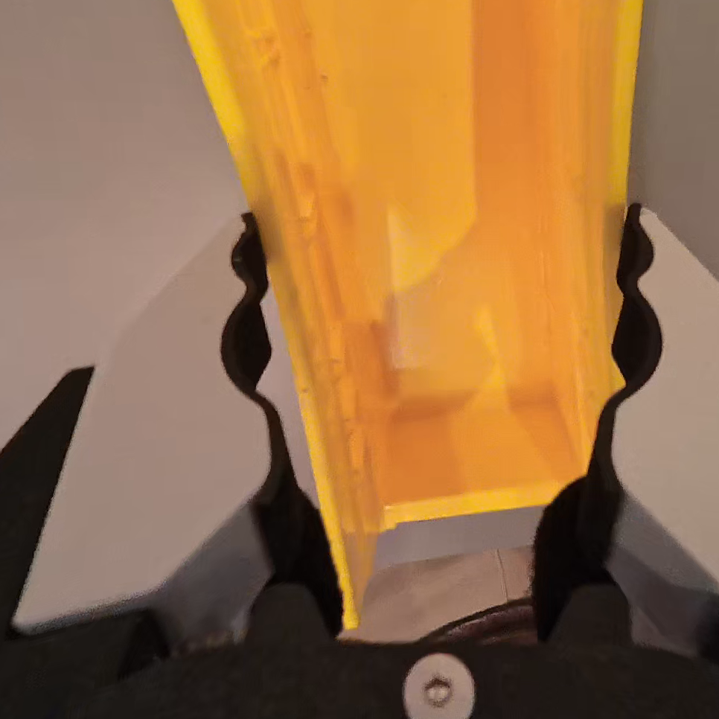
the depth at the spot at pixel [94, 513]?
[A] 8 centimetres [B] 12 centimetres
[A] 8 centimetres
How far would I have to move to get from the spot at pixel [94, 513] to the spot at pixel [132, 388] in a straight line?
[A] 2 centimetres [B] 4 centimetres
[A] 2 centimetres
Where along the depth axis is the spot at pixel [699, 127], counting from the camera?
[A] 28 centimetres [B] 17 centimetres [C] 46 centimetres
[A] 28 centimetres
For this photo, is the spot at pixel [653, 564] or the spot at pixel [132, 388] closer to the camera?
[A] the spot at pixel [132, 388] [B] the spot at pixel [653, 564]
[B] the spot at pixel [653, 564]
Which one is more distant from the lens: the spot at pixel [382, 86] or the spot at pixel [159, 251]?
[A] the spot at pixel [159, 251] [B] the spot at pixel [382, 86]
[A] the spot at pixel [159, 251]
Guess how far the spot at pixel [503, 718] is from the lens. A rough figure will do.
5 centimetres.
